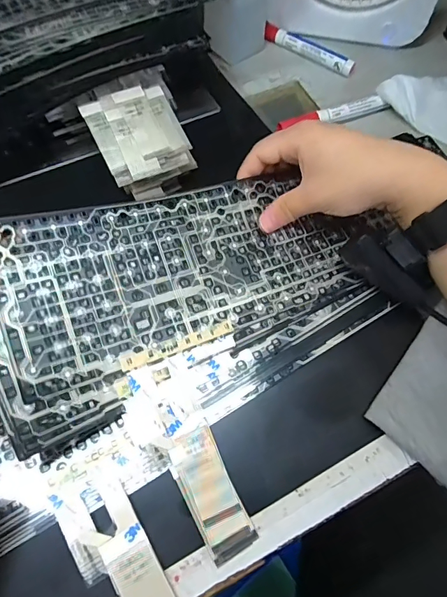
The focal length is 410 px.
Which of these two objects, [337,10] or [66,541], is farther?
[337,10]

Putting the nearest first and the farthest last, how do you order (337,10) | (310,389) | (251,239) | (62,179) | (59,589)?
(59,589) → (310,389) → (251,239) → (62,179) → (337,10)

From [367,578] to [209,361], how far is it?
1.397ft

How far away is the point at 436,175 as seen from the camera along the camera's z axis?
29.0 centimetres

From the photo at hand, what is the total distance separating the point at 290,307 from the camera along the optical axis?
0.326m

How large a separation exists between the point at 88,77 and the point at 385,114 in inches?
11.92

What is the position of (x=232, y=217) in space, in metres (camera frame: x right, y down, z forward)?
(0.007, -0.068, 0.346)

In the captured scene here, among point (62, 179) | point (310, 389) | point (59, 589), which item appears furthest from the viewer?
point (62, 179)

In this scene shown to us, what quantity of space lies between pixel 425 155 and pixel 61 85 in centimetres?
29.2

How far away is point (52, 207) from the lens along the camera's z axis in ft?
1.374

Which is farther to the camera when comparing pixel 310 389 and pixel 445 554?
pixel 445 554

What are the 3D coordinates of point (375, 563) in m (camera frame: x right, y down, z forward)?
(0.194, 0.337, 0.521)

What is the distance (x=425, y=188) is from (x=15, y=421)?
0.311 metres

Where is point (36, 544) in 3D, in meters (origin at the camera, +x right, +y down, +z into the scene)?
(-0.116, 0.152, 0.253)

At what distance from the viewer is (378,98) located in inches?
17.10

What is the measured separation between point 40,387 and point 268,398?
0.156 m

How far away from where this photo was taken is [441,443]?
28.7 centimetres

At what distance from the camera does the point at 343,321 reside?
332 millimetres

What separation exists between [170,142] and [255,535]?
12.33 inches

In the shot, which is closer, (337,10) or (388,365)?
(388,365)

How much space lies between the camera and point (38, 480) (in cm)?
26.4

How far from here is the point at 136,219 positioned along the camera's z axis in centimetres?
31.6

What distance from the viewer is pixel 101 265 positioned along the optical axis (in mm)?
296
